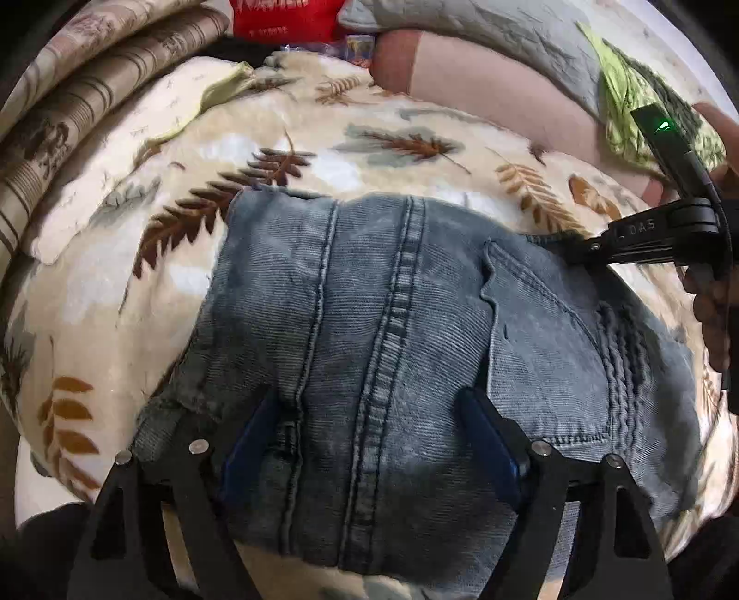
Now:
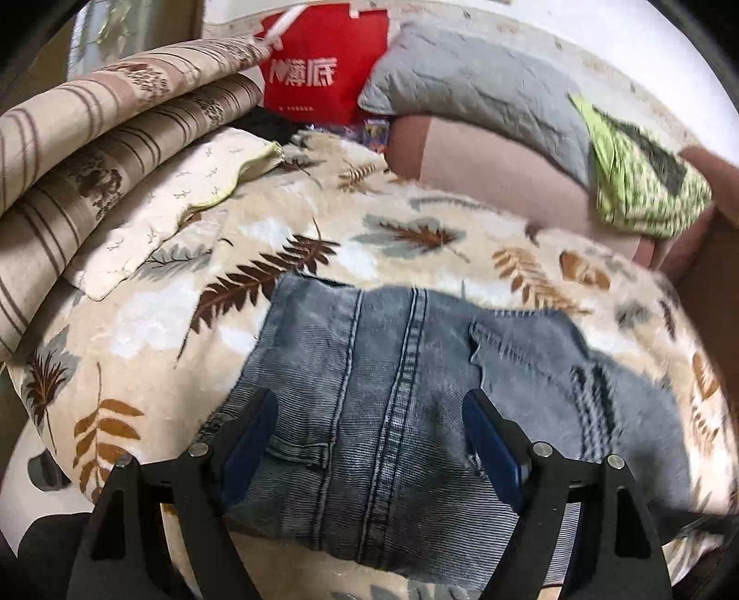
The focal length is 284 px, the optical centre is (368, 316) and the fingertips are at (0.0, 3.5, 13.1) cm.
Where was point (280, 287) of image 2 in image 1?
[235, 207]
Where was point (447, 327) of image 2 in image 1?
[453, 247]
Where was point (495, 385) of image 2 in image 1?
[510, 327]
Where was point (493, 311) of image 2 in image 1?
[505, 229]
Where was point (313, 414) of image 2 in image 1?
[275, 383]
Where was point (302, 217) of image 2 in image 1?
[272, 131]
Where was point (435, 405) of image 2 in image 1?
[431, 368]
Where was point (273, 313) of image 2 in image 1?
[228, 243]
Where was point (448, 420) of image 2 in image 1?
[448, 389]
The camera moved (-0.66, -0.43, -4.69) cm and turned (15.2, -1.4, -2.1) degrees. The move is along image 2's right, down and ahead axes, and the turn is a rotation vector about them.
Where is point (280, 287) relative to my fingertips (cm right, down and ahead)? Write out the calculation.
In image 1: (235, 207)
Lens distortion: too large to triangulate
Estimated depth ≈ 20.9 cm
Right of the camera ≈ -6.7 cm
Down from the camera ≈ -2.3 cm
Offset = (right, down, depth) - fingertips = (-6.7, -2.3, 20.9) - (0.0, 3.5, 13.1) = (-6.7, -5.8, 7.8) cm
Between the fingers? no
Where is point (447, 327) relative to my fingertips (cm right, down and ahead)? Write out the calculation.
In image 1: (453, 247)
Lens distortion: too large to triangulate
Estimated depth ≈ 18.8 cm
Right of the camera ≈ 5.4 cm
Down from the camera ≈ 0.7 cm
Offset = (right, down, depth) - fingertips = (5.4, 0.7, 18.8) - (0.0, 3.5, 13.1) = (5.4, -2.8, 5.7) cm
Between the fingers? no
